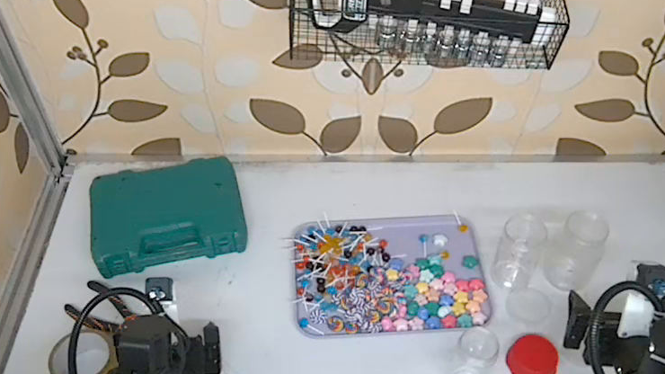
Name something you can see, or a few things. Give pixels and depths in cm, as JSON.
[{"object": "clear plastic jar lid", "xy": [525, 307], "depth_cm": 102.8}]
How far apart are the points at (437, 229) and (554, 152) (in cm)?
32.0
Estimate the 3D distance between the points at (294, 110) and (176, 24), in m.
0.25
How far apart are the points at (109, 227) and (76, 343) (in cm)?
29.3
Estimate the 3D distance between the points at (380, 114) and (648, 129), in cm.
49.1
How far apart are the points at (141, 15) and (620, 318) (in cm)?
81.8
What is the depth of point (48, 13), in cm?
103.1
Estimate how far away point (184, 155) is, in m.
1.25
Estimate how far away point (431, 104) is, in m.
1.17
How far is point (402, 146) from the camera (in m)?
1.25
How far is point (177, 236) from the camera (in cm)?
107.6
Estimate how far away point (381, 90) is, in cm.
114.9
